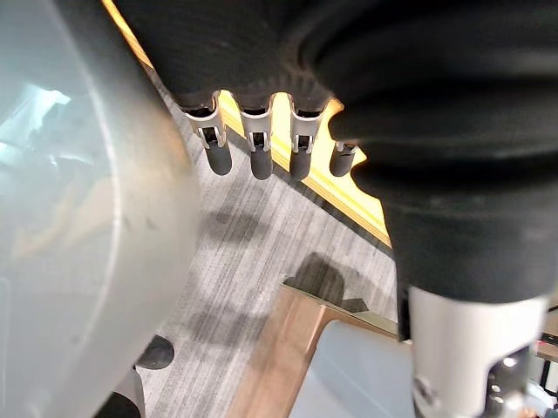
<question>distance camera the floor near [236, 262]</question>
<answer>About 62.6 centimeters from the camera.</answer>
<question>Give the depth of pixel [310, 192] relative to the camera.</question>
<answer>It's roughly 72.8 centimeters from the lens.</answer>
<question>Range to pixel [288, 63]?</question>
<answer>I'd say 6.9 centimeters.</answer>
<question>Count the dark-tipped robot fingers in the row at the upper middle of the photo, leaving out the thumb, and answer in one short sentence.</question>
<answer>There are four fingers in the row.</answer>
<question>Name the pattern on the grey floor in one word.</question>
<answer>Streaked</answer>
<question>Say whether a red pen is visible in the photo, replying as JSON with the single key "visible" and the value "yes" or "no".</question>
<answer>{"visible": "no"}</answer>
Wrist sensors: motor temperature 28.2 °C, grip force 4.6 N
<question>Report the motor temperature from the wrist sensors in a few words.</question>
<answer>28.2 °C</answer>
